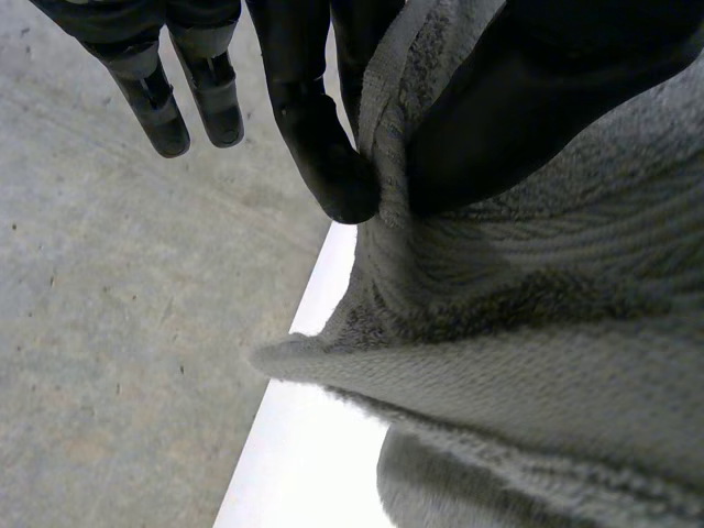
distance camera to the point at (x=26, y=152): 47.0 cm
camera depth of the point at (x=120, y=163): 51.2 cm
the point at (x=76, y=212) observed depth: 47.9 cm
